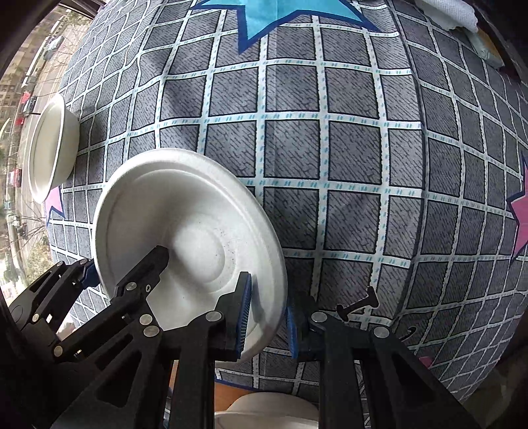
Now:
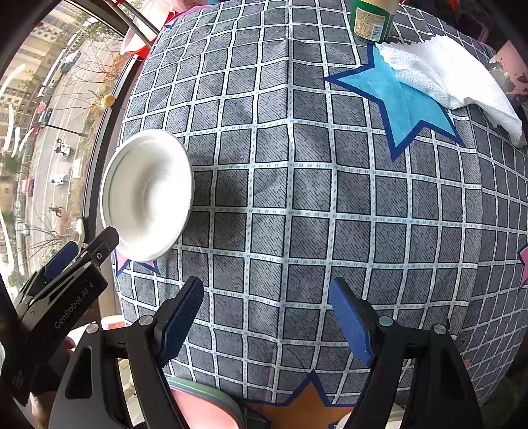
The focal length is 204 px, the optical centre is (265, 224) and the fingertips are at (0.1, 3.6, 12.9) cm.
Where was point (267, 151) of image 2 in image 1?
[124, 87]
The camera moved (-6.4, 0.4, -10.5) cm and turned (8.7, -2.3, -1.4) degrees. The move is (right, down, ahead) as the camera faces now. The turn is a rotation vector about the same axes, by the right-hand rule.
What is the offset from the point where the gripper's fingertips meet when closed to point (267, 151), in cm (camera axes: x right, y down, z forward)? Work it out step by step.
Match in image 1: (124, 87)
Lens distortion: too large to triangulate
Depth ≈ 18.1 cm
Right of the camera ≈ 0.2 cm
Down from the camera ≈ -6.7 cm
Offset = (right, down, depth) − fingertips = (0.2, -6.7, 18.1) − (0.1, 3.6, 12.9) = (0.1, -10.3, 5.2) cm
Between the fingers? no
